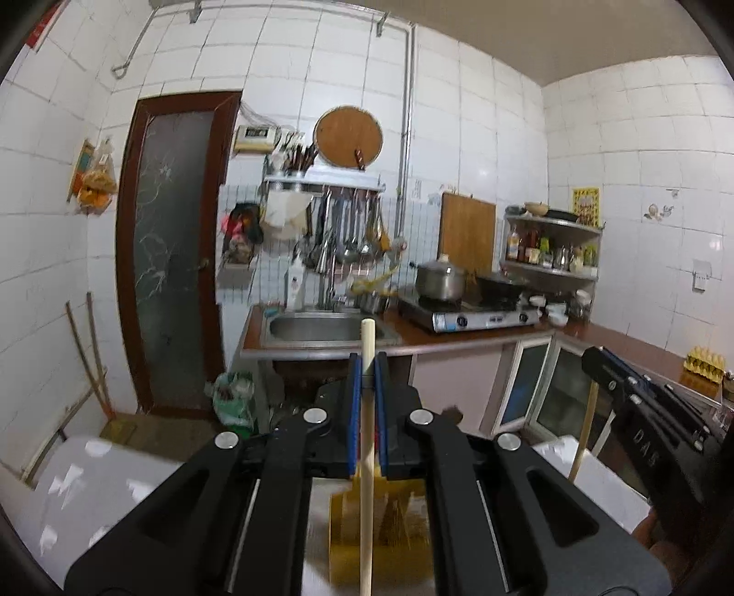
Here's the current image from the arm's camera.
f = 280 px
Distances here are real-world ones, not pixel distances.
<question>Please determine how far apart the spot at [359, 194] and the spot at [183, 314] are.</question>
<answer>112 centimeters</answer>
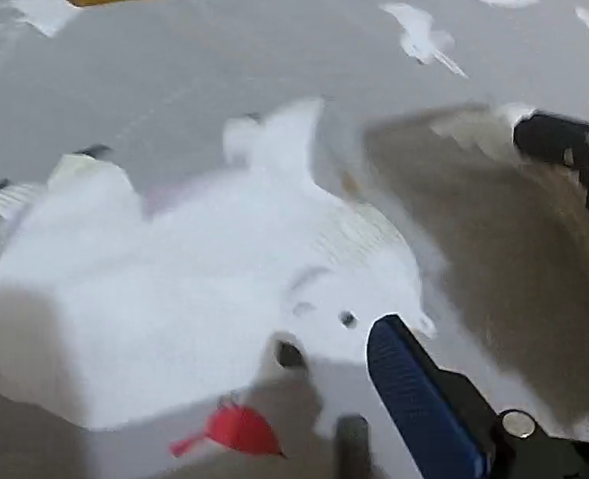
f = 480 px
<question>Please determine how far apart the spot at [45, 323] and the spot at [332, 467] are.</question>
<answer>10 centimeters</answer>
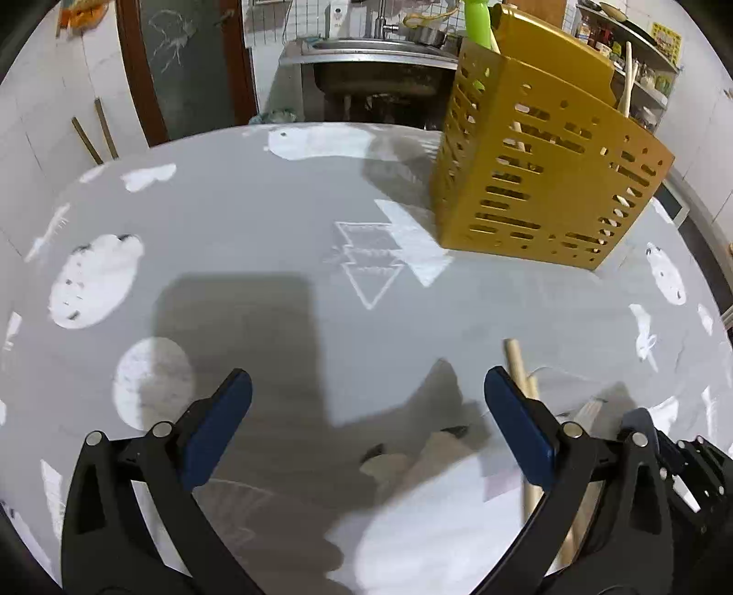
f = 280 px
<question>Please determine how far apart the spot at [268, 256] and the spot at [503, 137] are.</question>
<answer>15 centimeters</answer>
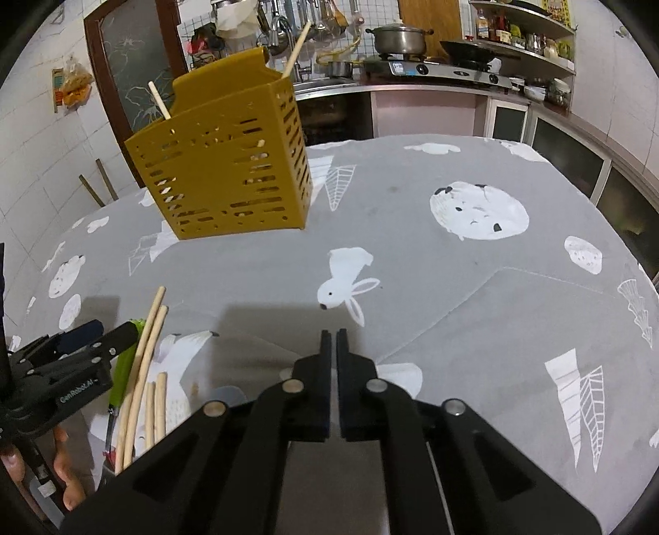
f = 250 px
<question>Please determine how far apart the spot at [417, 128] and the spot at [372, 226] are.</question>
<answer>100 centimeters</answer>
